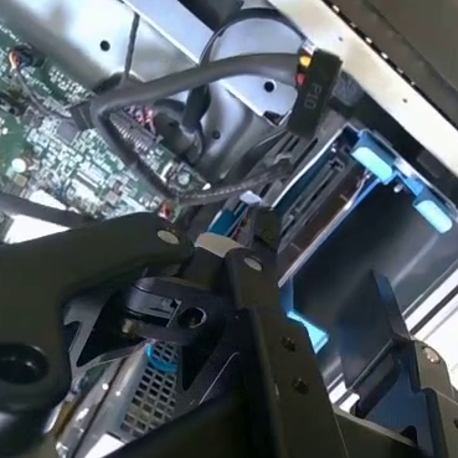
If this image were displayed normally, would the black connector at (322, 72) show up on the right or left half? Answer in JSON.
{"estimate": "right"}
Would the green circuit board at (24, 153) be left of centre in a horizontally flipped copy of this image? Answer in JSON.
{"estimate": "no"}
